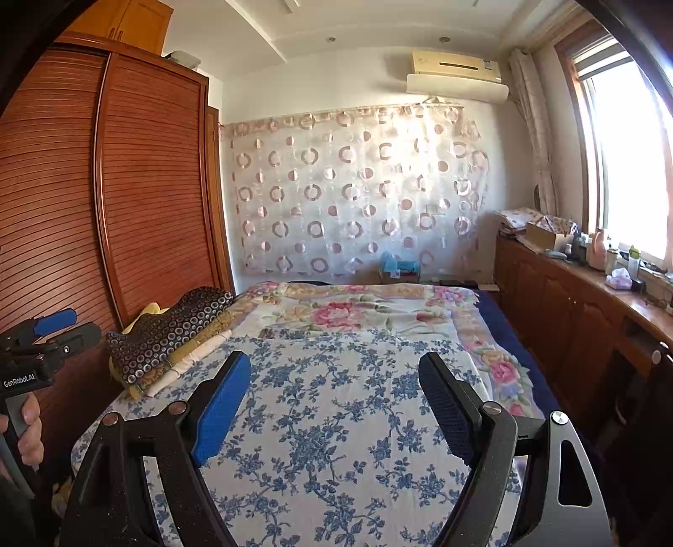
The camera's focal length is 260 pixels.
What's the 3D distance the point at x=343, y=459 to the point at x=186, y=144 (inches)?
Approx. 56.2 in

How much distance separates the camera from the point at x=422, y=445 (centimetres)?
Approx. 24.6 cm

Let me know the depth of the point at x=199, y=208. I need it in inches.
Approx. 47.8 in

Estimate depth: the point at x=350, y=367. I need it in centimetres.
Approx. 40.4 cm

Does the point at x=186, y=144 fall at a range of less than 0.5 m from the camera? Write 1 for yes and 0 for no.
0

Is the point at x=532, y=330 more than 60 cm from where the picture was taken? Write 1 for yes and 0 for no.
1

